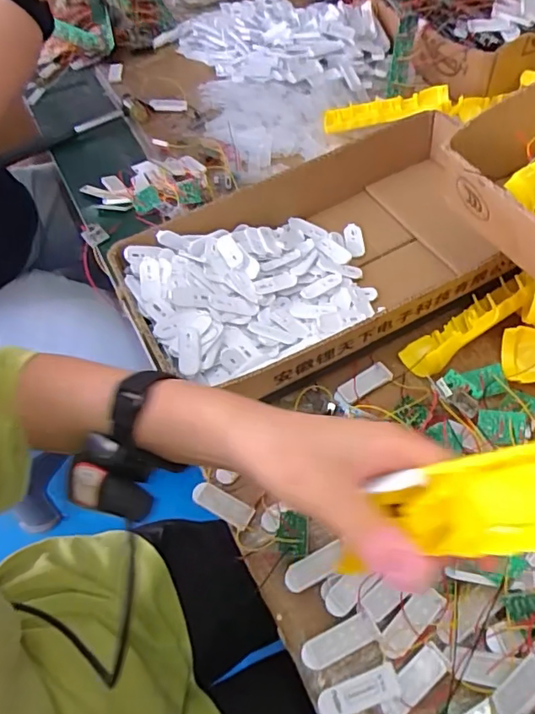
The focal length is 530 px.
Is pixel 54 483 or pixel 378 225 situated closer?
pixel 378 225

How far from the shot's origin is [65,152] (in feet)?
2.683

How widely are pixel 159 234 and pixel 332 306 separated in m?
0.196

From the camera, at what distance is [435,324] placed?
53.1 cm

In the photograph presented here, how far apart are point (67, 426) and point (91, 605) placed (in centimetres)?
26.2

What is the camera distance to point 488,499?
22.5cm

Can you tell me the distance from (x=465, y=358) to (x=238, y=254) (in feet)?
0.832

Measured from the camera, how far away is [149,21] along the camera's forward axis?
3.206 feet

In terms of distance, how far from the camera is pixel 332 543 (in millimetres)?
416

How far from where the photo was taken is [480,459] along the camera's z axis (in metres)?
0.224

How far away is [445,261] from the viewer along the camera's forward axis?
0.560m

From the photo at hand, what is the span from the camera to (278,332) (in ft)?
1.702

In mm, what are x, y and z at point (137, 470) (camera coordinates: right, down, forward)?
(-77, 68, 315)

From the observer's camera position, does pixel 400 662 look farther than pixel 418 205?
No

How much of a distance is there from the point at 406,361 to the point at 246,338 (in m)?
0.156

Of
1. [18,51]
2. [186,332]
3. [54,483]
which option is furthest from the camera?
[54,483]

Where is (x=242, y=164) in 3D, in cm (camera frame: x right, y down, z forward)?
(-3.4, -26.4, 72.2)

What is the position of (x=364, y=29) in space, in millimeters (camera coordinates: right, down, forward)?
(160, -542, 872)

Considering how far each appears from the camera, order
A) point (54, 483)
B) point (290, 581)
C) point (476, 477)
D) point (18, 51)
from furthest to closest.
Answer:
point (54, 483), point (18, 51), point (290, 581), point (476, 477)

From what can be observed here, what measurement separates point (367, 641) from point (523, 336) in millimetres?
293

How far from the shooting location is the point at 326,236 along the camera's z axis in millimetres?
605

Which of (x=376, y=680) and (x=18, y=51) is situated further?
(x=18, y=51)

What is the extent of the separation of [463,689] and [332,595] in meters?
0.105
